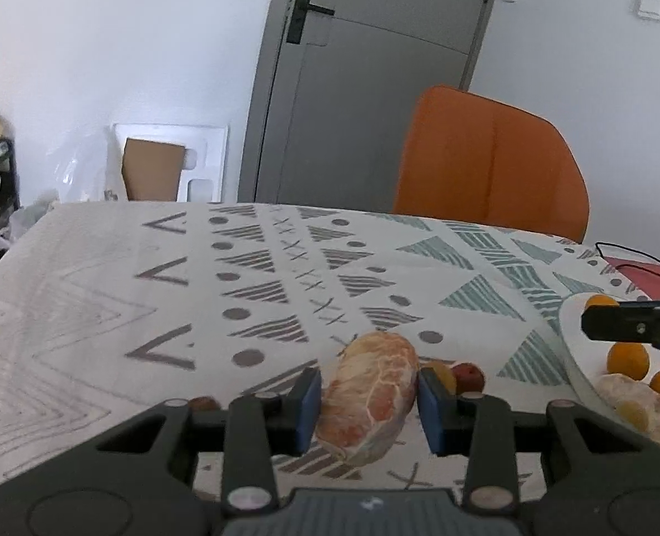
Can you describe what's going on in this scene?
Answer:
A dark gripper is reaching over a table with a patterned cloth, with a pale orange, veined object between its fingers. A few small round fruit-like items are on the table, and a white dish holding more items is at the right. An orange chair, a closed door and pale walls are in the background.
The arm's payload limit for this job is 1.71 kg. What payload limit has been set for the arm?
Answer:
1.71 kg
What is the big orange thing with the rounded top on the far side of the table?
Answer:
It is the backrest of a chair.
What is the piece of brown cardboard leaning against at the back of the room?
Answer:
It is leaning against a white panel-like object by the wall.
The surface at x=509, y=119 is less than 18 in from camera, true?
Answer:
No.
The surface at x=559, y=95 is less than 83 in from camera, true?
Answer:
Yes.
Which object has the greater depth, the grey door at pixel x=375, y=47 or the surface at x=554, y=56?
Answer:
grey door at pixel x=375, y=47
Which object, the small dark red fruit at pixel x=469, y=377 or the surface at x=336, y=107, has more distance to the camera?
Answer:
surface at x=336, y=107
